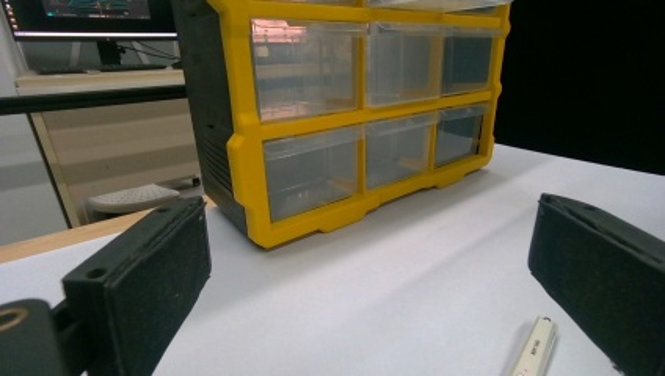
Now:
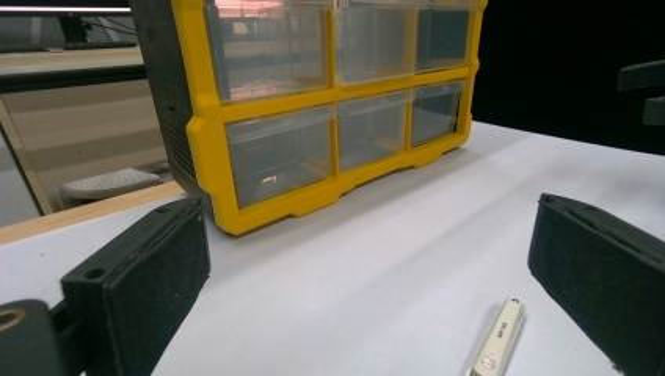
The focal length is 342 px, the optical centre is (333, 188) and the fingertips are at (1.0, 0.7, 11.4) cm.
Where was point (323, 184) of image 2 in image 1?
[350, 201]
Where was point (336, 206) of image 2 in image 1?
[362, 223]
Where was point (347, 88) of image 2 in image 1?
[375, 110]
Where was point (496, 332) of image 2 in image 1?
[529, 350]
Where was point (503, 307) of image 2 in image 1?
[535, 325]
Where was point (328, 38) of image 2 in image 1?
[359, 62]
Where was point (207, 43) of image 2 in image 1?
[251, 66]
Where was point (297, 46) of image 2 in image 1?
[327, 69]
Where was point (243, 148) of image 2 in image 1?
[276, 164]
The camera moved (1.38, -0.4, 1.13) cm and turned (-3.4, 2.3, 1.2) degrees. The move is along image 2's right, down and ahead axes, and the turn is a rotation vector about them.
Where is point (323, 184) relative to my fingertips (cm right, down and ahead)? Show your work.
Match in image 1: (350, 201)
Lens distortion: small
Corrected for the turn = (350, 201) rotated by (3.4, -2.3, -1.2) degrees = (336, 180)
Shift in x = 336 − 323 = 13 px
Pixels from centre = 336 − 333 = 3 px
Depth = (focal length × move right − pixels from centre × move ahead) ÷ shift = (342 × 1.38 − 3 × 1.13) ÷ 13 = (471.96 − 3.39) ÷ 13 = 468.57 ÷ 13 = 36.0 cm
Right of the camera = (x − centre x) × depth ÷ focal length = (323 − 333) × 36.0 ÷ 342 = -1.1 cm
Down from the camera = (y − centre y) × depth ÷ focal length = (184 − 188) × 36.0 ÷ 342 = -0.4 cm
From the fingertips = (right, down, depth) − fingertips = (-1.1, -0.4, 36.0) − (1.0, 0.7, 11.4) = (-2.1, -1.1, 24.6) cm
Between the fingers? no
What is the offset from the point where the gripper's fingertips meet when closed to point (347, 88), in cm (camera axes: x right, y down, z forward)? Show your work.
Match in image 1: (375, 110)
Lens distortion: small
Corrected for the turn = (375, 110) rotated by (3.4, -2.3, -1.2) degrees = (360, 88)
Shift in x = 360 − 347 = 13 px
Pixels from centre = 360 − 333 = 27 px
Depth = (focal length × move right − pixels from centre × move ahead) ÷ shift = (342 × 1.38 − 27 × 1.13) ÷ 13 = (471.96 − 30.51) ÷ 13 = 441.45 ÷ 13 = 34.0 cm
Right of the camera = (x − centre x) × depth ÷ focal length = (347 − 333) × 34.0 ÷ 342 = 1.4 cm
Down from the camera = (y − centre y) × depth ÷ focal length = (88 − 188) × 34.0 ÷ 342 = -9.9 cm
From the fingertips = (right, down, depth) − fingertips = (1.4, -9.9, 34.0) − (1.0, 0.7, 11.4) = (0.4, -10.6, 22.6) cm
Between the fingers? no
